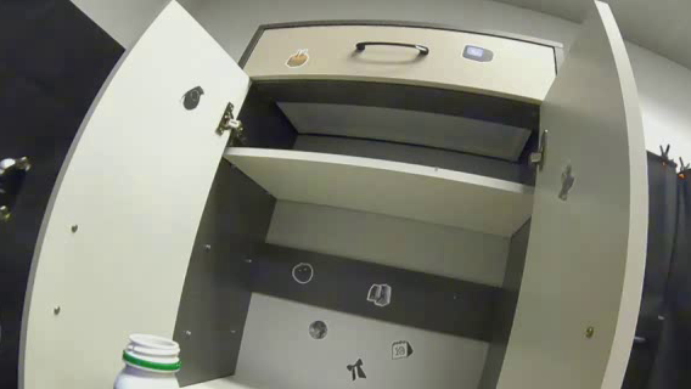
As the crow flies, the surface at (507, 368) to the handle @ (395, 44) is 21.6 inches.
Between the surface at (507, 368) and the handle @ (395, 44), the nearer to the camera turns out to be the surface at (507, 368).
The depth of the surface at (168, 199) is 19.0 inches.
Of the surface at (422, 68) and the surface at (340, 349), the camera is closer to the surface at (422, 68).
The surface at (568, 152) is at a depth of 13.9 inches.
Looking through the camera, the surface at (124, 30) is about 52.1 inches away.
